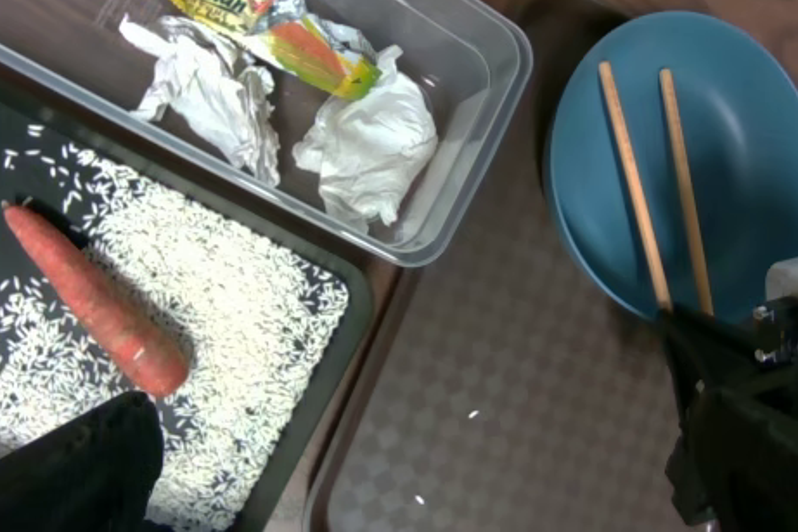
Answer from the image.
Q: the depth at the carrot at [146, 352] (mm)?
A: Approximately 293mm
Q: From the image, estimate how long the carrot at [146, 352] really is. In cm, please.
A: Approximately 12.8cm
